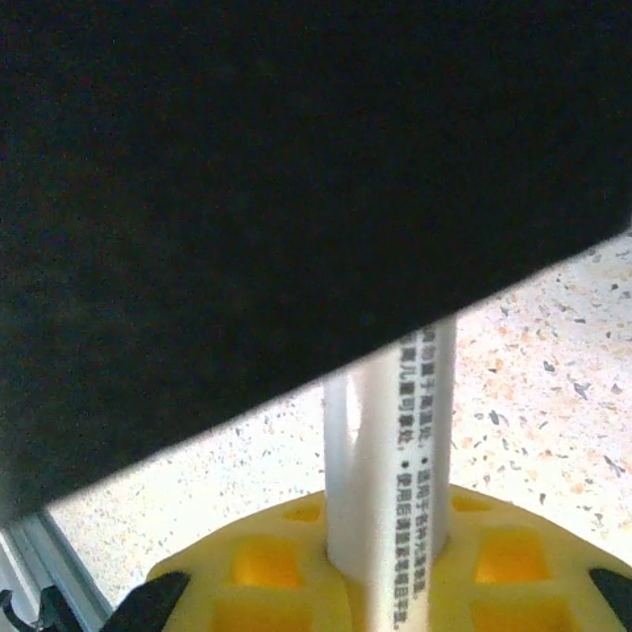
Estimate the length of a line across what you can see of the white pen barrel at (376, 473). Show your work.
Physical size ≈ 1.6 cm
Edges: (326, 471), (448, 476)
Size in pixels = √((448 − 326)² + (476 − 471)²) = 122 px
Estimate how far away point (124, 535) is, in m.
0.373
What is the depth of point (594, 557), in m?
0.064
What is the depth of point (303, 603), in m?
0.057
